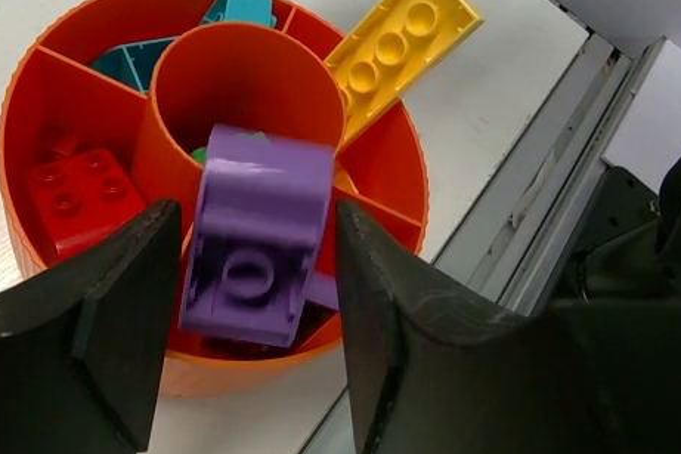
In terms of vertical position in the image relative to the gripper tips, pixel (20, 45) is further up.
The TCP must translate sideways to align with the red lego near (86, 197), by 5.9 cm to the left.
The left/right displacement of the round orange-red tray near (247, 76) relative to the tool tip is 0.6 cm to the left.
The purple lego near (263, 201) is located 0.8 cm from the end effector's fingertips.
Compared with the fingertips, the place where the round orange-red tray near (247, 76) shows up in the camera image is higher.
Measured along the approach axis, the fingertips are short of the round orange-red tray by 6.9 cm.
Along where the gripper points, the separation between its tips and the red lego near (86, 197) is 2.8 cm.
